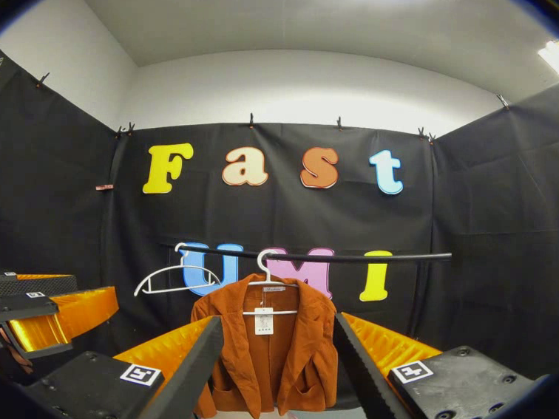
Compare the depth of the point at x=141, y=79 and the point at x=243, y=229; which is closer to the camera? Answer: point at x=243, y=229
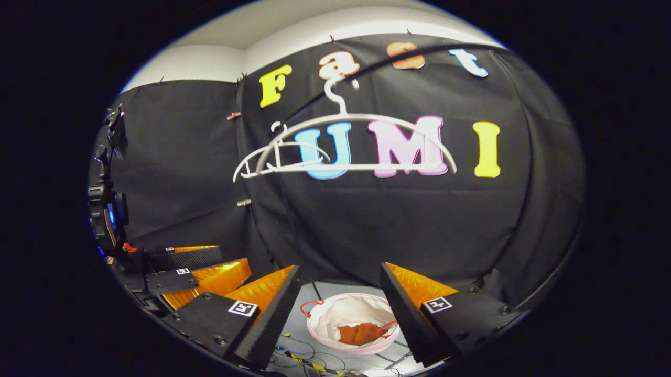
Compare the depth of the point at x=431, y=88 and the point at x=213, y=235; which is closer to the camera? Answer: point at x=431, y=88
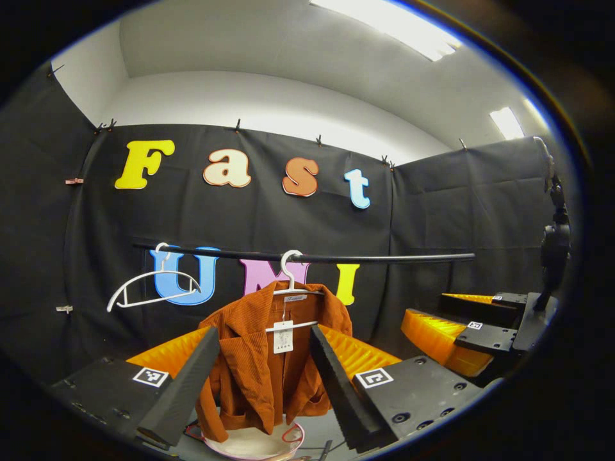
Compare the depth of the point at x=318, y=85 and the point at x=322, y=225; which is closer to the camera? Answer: point at x=322, y=225
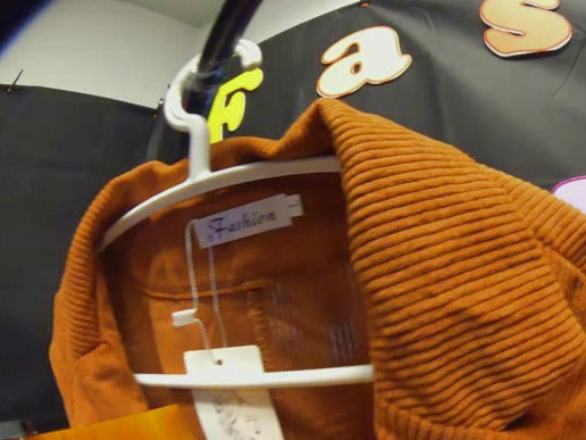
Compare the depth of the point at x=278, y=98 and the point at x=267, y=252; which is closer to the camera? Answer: point at x=267, y=252
